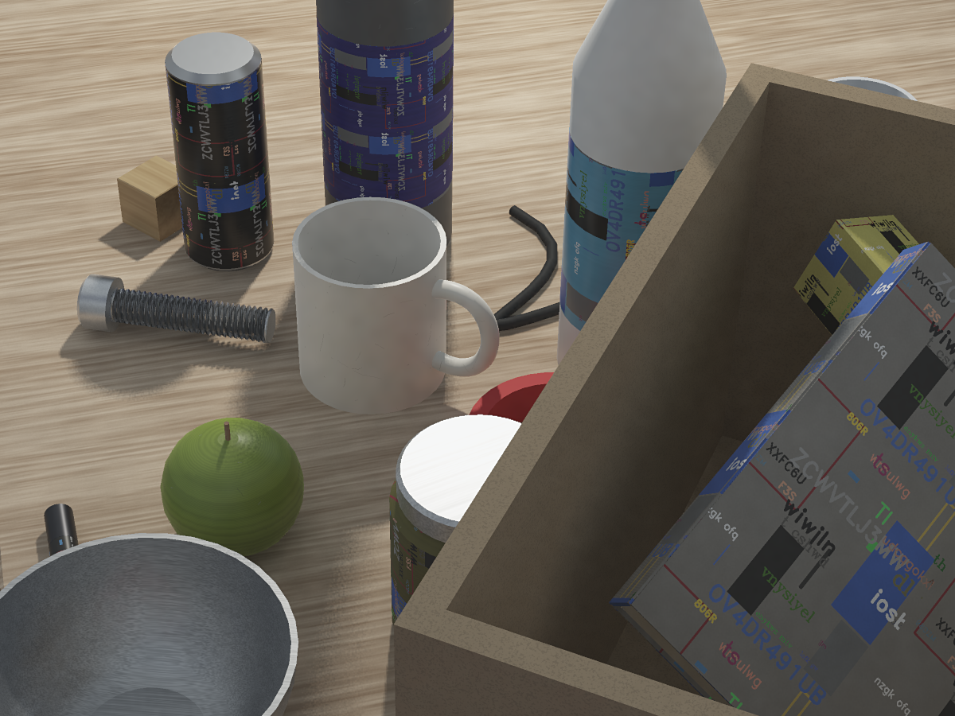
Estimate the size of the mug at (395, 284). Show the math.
Actual size ≈ 11.4 cm
Edges: (390, 199), (403, 409)
Size in pixels = √((403 - 390)² + (409 - 199)²) = 210 px
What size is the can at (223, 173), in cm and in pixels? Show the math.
Actual size ≈ 13.9 cm
Edges: (210, 33), (232, 271)
Size in pixels = √((232 - 210)² + (271 - 33)²) = 239 px
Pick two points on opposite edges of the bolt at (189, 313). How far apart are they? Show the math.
Actual size ≈ 11.1 cm
Edges: (77, 299), (274, 325)
Size in pixels = √((274 - 77)² + (325 - 299)²) = 199 px
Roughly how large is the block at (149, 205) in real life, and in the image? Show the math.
Actual size ≈ 4.6 cm
Edges: (145, 162), (153, 238)
Size in pixels = √((153 - 145)² + (238 - 162)²) = 76 px
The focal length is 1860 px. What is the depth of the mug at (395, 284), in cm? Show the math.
Distance = focal length × actual size / size in pixels = 1860 × 11.4 / 210 = 101.0 cm
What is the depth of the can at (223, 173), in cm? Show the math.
Distance = focal length × actual size / size in pixels = 1860 × 13.9 / 239 = 108.2 cm
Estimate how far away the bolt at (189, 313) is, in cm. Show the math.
Distance = focal length × actual size / size in pixels = 1860 × 11.1 / 199 = 103.7 cm
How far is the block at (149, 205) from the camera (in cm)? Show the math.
Distance = focal length × actual size / size in pixels = 1860 × 4.6 / 76 = 112.6 cm
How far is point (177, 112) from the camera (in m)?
1.030
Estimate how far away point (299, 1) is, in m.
1.343
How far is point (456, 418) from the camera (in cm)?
84.7
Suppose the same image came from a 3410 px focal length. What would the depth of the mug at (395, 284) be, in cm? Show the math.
Distance = focal length × actual size / size in pixels = 3410 × 11.4 / 210 = 185.1 cm
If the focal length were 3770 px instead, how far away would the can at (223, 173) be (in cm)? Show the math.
Distance = focal length × actual size / size in pixels = 3770 × 13.9 / 239 = 219.3 cm
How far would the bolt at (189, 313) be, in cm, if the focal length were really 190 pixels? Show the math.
Distance = focal length × actual size / size in pixels = 190 × 11.1 / 199 = 10.6 cm
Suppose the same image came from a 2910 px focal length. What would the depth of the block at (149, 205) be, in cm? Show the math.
Distance = focal length × actual size / size in pixels = 2910 × 4.6 / 76 = 176.1 cm
